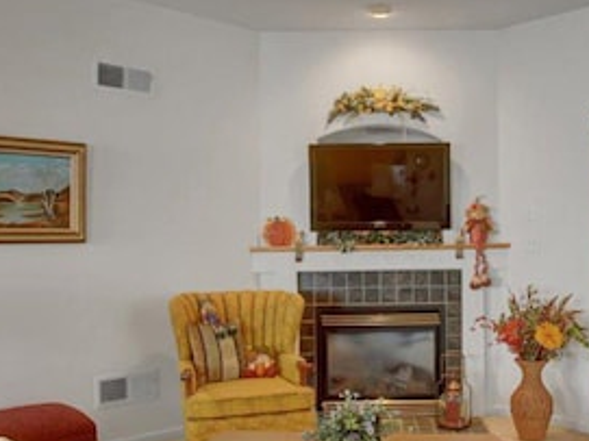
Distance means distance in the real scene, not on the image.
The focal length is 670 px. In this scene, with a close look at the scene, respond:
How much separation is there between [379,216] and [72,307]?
2214mm

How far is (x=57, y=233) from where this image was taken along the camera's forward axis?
175 inches

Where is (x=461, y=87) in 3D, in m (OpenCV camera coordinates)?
(1.31, -1.02, 5.14)

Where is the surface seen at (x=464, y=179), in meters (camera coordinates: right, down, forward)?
(1.33, -0.32, 5.12)

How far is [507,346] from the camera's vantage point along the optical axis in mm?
4878

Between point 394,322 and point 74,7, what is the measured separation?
308cm

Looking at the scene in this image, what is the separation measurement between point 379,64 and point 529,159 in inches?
53.4

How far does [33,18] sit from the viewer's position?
440cm

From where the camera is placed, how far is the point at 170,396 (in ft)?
15.9

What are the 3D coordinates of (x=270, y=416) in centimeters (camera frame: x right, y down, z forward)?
(-13, 118, 403)

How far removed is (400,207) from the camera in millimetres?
5050

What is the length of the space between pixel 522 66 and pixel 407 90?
889mm

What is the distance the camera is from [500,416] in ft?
16.4

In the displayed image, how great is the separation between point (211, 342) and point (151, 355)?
658mm

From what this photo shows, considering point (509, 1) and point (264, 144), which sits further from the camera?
point (264, 144)

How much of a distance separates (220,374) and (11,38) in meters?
2.40

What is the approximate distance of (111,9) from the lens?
4686mm

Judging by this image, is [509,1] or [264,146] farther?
[264,146]

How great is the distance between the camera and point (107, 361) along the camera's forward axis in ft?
15.2

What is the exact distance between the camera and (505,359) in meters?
5.05
